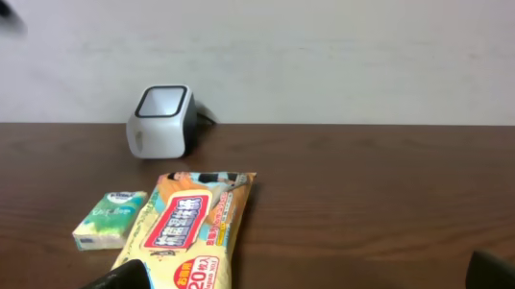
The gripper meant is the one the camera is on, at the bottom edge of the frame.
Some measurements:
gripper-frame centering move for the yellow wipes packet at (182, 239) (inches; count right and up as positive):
-4, -4
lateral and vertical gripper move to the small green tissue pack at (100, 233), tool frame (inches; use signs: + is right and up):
-8, -5
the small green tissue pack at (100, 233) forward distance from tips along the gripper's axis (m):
0.18
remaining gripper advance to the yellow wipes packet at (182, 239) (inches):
6
